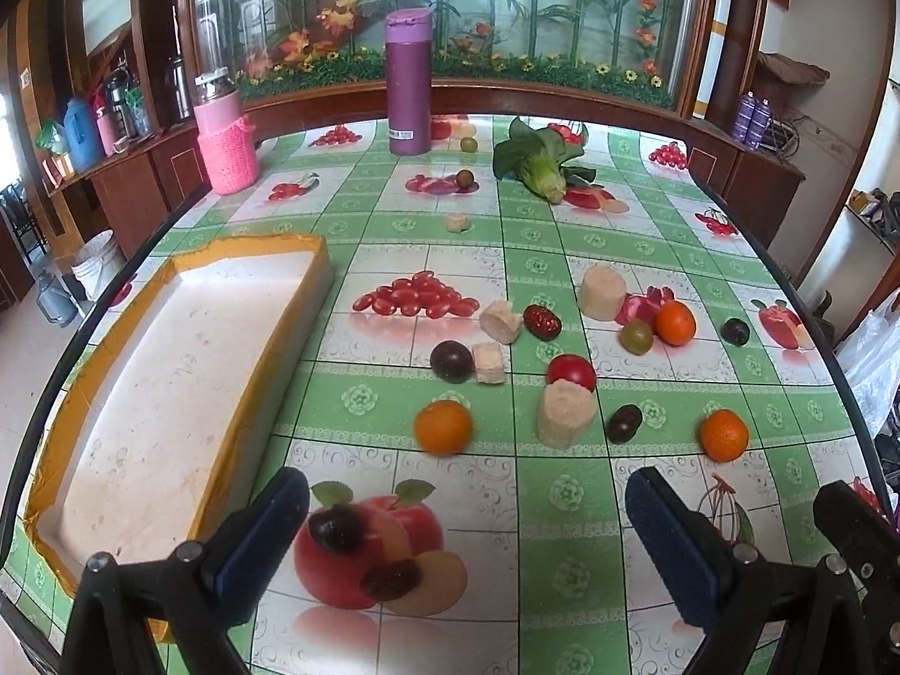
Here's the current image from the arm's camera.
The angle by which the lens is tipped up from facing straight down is 42 degrees.
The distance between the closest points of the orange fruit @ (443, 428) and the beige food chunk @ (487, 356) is 29 millimeters.
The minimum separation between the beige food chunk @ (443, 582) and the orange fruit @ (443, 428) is 53 millimeters.
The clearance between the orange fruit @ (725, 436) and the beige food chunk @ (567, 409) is 78 millimeters.
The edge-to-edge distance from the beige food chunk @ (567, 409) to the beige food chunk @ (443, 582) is 80 millimeters.
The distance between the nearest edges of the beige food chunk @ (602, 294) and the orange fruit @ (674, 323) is 29 millimeters.
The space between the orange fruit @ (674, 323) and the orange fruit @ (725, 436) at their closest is 73 millimeters.
